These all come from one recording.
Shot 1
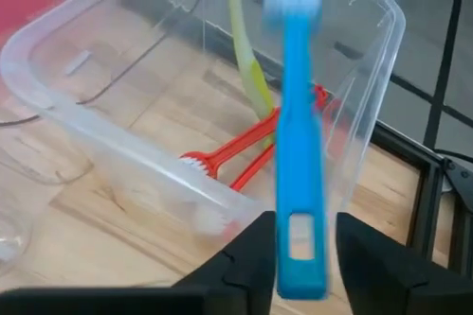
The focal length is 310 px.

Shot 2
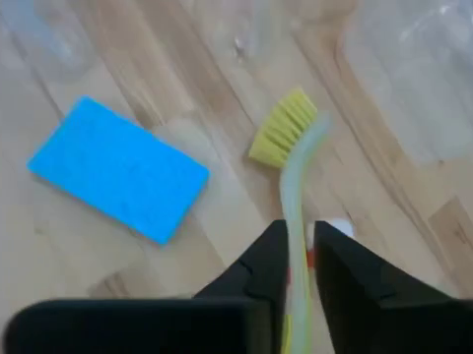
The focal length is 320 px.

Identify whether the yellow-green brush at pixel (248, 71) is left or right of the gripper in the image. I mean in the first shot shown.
left

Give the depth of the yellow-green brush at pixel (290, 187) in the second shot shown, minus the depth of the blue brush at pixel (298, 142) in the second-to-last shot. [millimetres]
161 millimetres

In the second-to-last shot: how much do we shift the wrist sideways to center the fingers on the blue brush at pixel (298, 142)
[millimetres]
left: 3 millimetres

